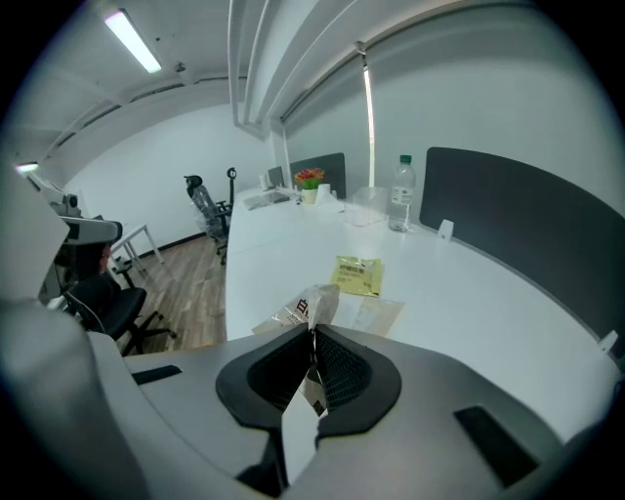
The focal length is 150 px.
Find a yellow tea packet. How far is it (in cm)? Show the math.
Position in the image: (358, 276)
Edges: (333, 274), (381, 278)
Apparent size = sqrt((381 - 333)**2 + (278 - 274)**2) = 48 px
Actual size ~ 8.9 cm
Depth = focal length * actual size / apparent size = 150 * 8.9 / 48 = 27.8 cm
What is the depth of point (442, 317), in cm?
16.8
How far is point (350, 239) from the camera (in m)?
0.402
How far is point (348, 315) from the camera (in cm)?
20.5
